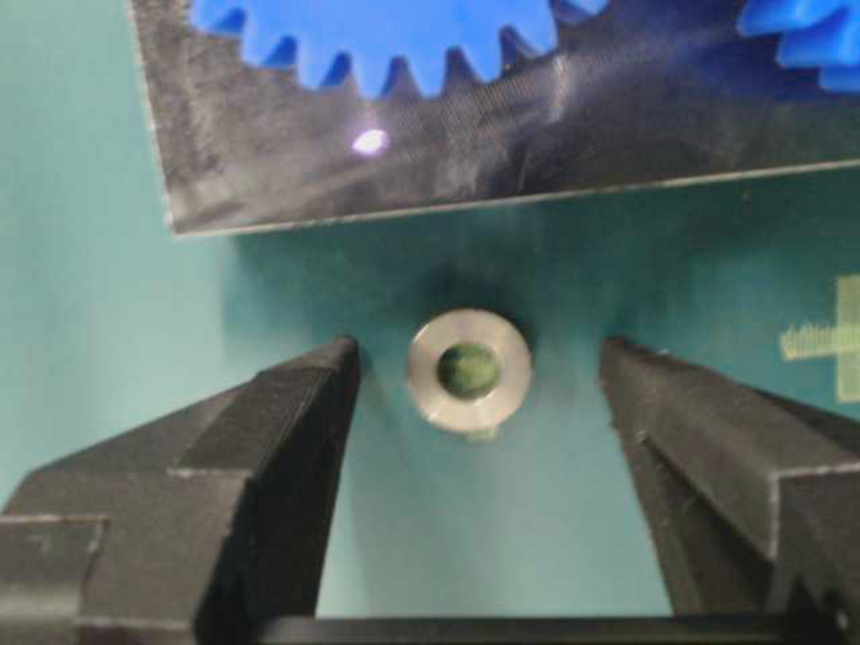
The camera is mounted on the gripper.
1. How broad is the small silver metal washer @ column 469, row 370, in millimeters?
~24mm
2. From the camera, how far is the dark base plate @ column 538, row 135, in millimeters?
~138mm
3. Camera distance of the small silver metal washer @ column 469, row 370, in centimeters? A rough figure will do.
~17cm
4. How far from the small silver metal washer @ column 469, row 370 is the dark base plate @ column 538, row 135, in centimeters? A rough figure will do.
~5cm
